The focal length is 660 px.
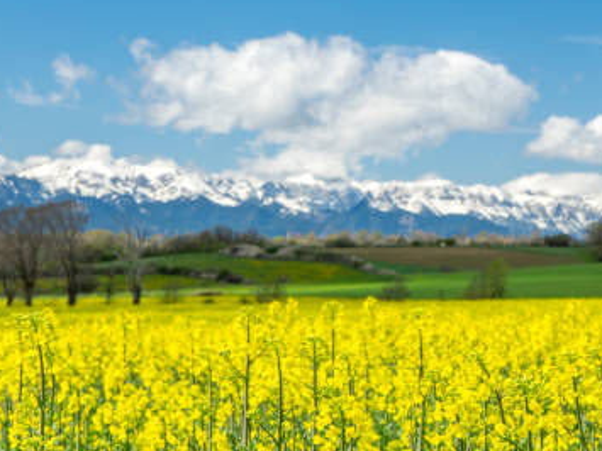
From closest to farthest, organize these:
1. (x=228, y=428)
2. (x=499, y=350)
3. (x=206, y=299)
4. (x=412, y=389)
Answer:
1. (x=412, y=389)
2. (x=228, y=428)
3. (x=499, y=350)
4. (x=206, y=299)

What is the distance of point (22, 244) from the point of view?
75.4 meters

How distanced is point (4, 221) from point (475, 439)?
80.6 meters

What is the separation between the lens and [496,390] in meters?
7.11

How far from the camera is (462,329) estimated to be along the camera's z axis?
20.3 m

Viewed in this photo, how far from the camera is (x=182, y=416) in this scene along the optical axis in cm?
928

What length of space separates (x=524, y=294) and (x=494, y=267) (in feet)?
25.1

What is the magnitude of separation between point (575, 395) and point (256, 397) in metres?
4.37

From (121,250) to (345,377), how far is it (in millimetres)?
74341

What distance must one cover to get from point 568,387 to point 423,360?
144 inches

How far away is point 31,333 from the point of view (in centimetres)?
860

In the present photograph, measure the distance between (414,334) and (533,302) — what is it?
38.2m

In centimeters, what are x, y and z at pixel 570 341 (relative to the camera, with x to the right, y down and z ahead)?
(733, 316, 1778)

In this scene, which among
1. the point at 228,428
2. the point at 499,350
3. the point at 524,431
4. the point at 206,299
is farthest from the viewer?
the point at 206,299

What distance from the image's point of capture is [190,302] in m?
67.7

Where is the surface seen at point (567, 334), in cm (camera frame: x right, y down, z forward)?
(771, 317, 1893)

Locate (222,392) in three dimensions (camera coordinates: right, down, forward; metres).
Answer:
(-1.27, 2.73, 10.85)

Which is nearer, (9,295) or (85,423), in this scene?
(85,423)

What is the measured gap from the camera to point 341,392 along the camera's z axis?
850 cm

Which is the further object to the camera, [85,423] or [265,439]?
[85,423]

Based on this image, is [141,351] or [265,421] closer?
[265,421]

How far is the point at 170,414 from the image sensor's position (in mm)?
9643

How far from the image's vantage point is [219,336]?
14567 mm
